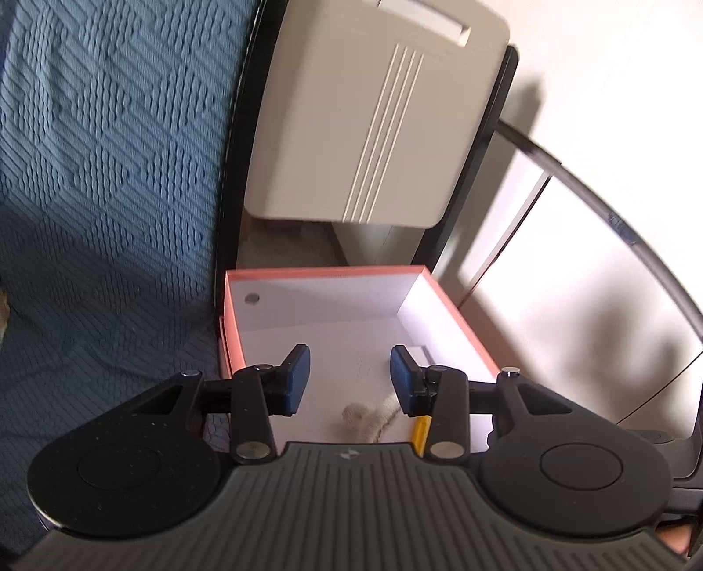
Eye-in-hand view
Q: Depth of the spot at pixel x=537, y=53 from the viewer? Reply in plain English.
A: Estimated at 44.3 centimetres.
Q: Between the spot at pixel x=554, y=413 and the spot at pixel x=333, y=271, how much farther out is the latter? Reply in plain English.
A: The spot at pixel x=333, y=271 is farther by 40.0 centimetres.
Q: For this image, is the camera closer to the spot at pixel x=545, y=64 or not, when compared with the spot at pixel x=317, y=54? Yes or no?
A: no
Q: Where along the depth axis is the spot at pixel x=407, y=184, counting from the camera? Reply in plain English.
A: I'd estimate 43.9 centimetres.
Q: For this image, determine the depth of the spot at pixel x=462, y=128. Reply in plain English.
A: Roughly 40.7 centimetres.
